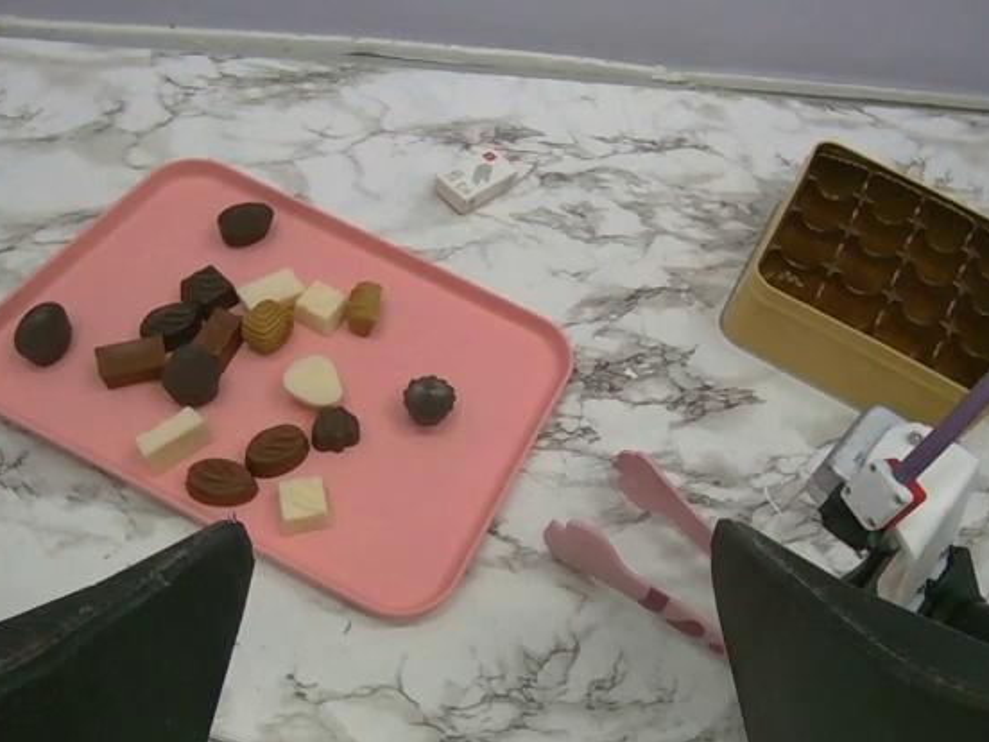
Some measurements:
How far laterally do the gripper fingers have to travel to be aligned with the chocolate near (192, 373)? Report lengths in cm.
17.0 centimeters left
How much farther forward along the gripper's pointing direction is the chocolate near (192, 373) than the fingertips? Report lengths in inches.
about 8.8 inches
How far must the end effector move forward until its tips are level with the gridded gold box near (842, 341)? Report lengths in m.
about 0.283 meters
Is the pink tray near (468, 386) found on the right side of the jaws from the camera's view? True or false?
false
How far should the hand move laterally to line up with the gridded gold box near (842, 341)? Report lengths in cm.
21.9 centimeters right
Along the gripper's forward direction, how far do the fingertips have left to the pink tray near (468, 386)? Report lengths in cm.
about 25.2 centimeters
